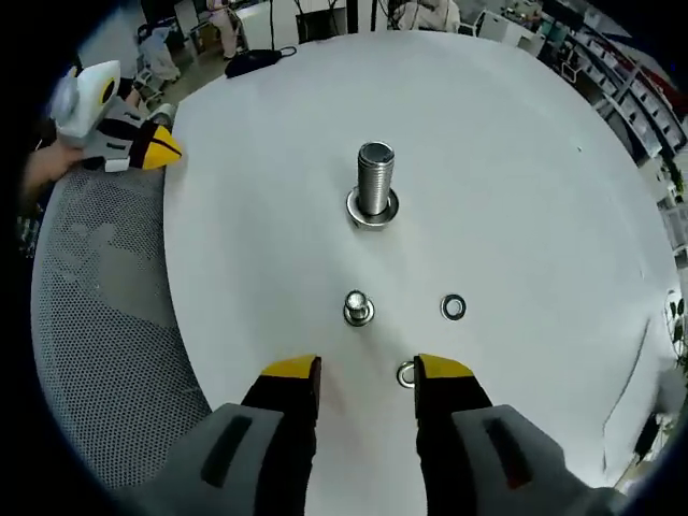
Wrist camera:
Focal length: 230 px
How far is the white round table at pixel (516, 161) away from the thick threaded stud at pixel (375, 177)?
Around 7.8 inches.

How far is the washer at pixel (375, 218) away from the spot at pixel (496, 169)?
Around 5.9 inches.

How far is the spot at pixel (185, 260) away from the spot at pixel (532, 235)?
Around 12.7 inches.

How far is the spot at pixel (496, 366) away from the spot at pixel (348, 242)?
Around 5.8 inches.

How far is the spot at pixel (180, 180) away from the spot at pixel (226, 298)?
Around 6.6 inches.

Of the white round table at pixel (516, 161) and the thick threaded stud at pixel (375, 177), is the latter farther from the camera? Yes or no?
no

